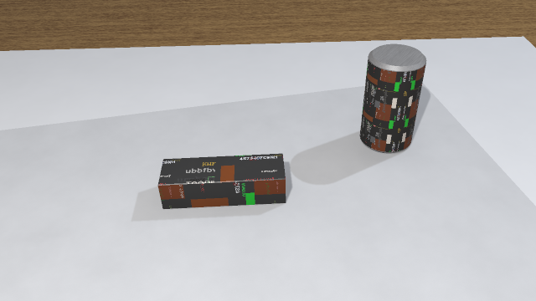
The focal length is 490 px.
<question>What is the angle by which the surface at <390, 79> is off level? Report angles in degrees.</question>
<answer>90</answer>
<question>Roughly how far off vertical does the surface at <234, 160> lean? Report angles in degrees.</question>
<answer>90</answer>
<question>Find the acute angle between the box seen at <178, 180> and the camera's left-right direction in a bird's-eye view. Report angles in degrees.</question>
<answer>3</answer>
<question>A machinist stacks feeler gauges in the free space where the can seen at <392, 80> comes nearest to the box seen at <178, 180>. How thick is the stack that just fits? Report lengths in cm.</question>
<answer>12.0</answer>
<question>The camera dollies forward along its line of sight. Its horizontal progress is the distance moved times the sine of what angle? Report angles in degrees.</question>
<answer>53</answer>
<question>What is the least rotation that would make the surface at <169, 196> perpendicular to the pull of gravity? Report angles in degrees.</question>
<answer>90</answer>
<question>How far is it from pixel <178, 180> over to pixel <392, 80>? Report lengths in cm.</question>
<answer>26.2</answer>
